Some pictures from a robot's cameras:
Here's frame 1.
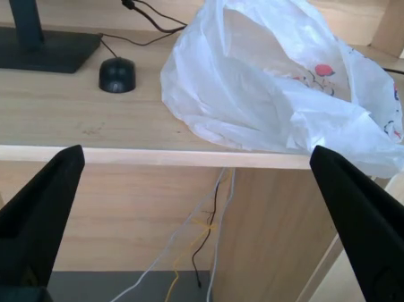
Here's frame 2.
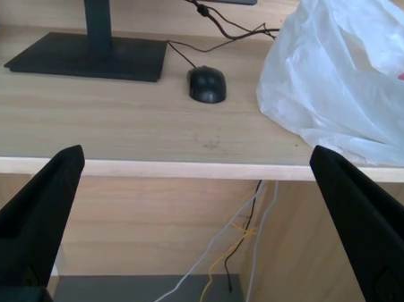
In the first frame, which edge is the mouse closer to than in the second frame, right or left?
left
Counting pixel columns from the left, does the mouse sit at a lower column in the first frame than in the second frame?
yes
